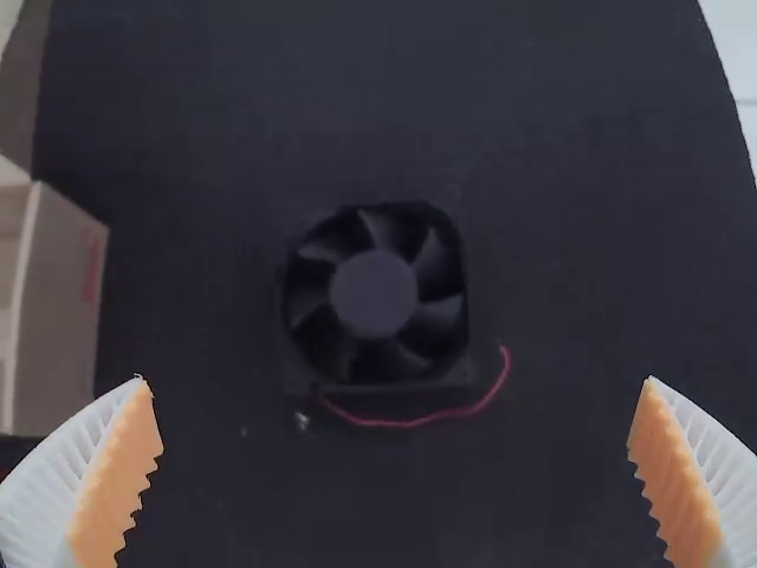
Side to side, the width of the fan located at <374, 307> is about 8.8 centimeters.
